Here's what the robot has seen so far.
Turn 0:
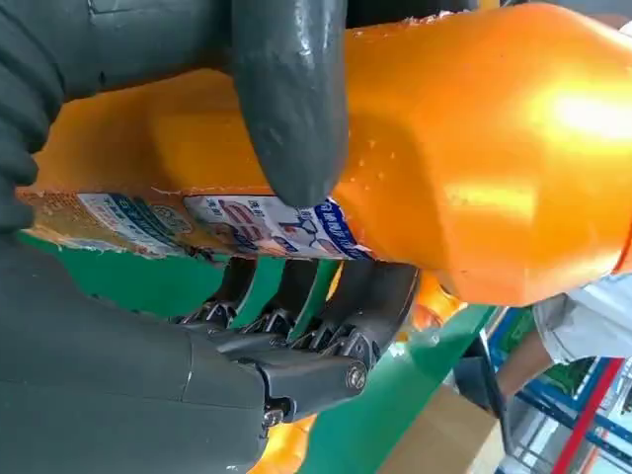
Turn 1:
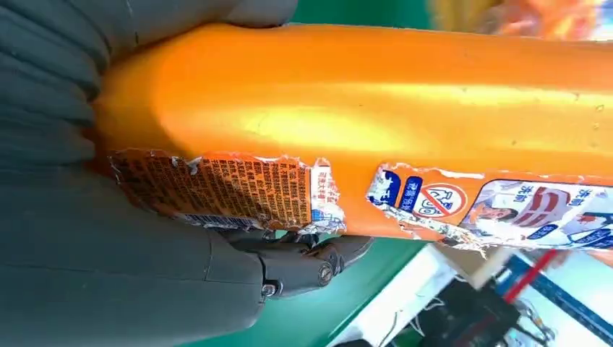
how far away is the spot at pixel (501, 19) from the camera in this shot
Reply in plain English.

The spot at pixel (501, 19) sits about 0.344 metres away.

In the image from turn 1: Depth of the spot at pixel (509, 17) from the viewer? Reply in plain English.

The depth is 0.341 metres.

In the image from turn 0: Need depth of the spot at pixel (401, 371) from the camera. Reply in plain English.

The spot at pixel (401, 371) sits about 0.615 metres away.

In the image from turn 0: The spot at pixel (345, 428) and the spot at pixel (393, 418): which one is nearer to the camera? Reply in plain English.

I'd say the spot at pixel (345, 428).

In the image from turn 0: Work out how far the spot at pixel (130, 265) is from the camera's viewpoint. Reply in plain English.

Roughly 0.298 metres.

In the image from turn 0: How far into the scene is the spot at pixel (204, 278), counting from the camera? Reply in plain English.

It's about 0.343 metres away.

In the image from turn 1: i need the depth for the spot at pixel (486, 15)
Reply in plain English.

Looks like 0.358 metres.

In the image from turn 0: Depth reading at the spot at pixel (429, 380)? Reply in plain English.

0.686 metres.

